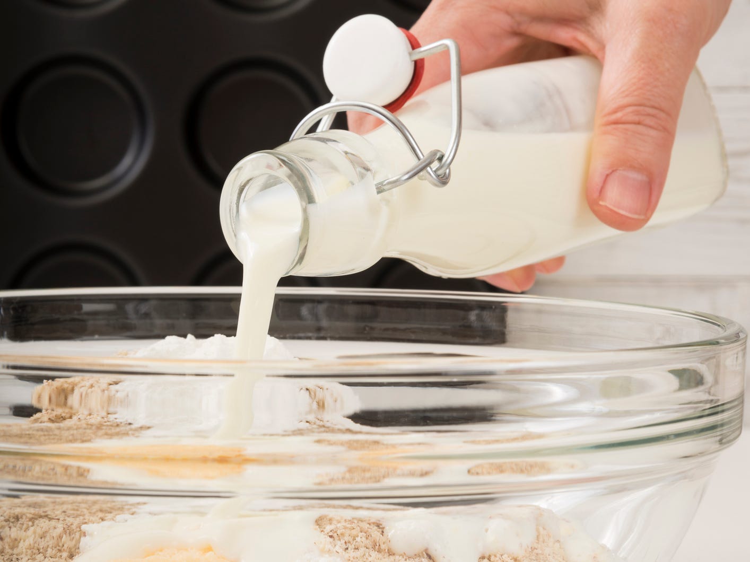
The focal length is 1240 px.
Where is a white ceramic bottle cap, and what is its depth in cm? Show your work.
Position in the image: (368, 61)
Edges: (324, 76), (410, 45)
Size in the image = sqrt((410 - 324)^2 + (76 - 45)^2) = 91 px
True size: about 2.8 cm
Distance = focal length * true size / size in the image = 1240 * 2.8 / 91 = 38.2 cm
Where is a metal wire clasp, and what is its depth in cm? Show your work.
Position in the image: (425, 161)
Edges: (289, 139), (460, 115)
Size in the image = sqrt((460 - 289)^2 + (139 - 115)^2) = 173 px
True size: about 4.8 cm
Distance = focal length * true size / size in the image = 1240 * 4.8 / 173 = 34.4 cm
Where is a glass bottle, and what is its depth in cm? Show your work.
Position in the image: (483, 187)
Edges: (220, 213), (719, 139)
Size in the image = sqrt((719 - 220)^2 + (213 - 139)^2) = 504 px
True size: about 15.3 cm
Distance = focal length * true size / size in the image = 1240 * 15.3 / 504 = 37.6 cm
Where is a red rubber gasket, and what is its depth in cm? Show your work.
Position in the image: (415, 76)
Edges: (394, 112), (418, 39)
Size in the image = sqrt((418 - 394)^2 + (112 - 39)^2) = 77 px
True size: about 2.4 cm
Distance = focal length * true size / size in the image = 1240 * 2.4 / 77 = 38.6 cm
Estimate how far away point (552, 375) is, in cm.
28.7
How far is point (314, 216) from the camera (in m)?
0.326
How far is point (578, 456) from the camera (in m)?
0.295
